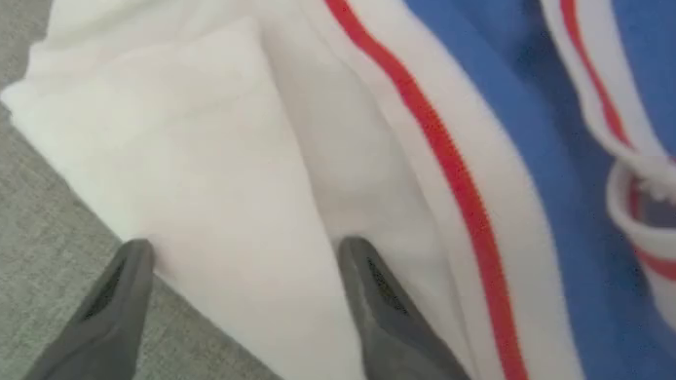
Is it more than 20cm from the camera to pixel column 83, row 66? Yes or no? no
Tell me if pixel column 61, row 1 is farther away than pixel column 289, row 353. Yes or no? yes
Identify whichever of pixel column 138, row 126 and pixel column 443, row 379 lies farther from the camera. pixel column 138, row 126
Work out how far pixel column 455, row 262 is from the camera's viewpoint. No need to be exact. ~10cm
